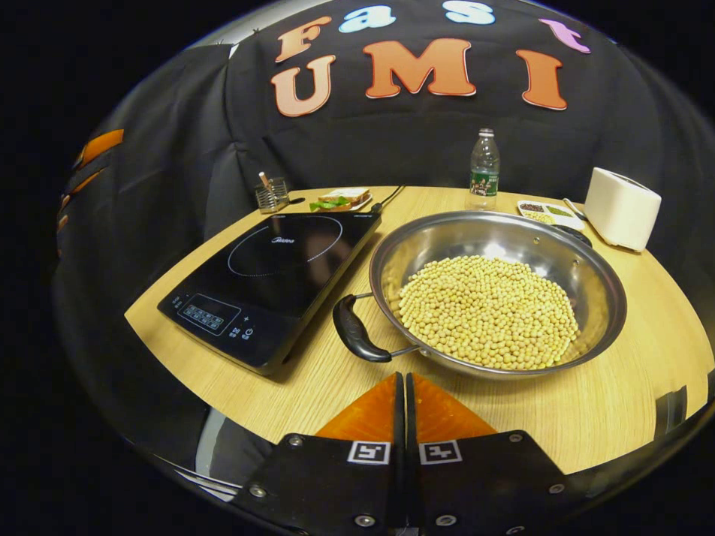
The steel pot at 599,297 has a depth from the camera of 15 cm.
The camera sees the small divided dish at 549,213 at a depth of 41 cm.
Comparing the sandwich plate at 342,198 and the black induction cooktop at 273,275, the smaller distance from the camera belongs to the black induction cooktop.
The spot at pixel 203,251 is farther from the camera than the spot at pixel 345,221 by 14 cm.
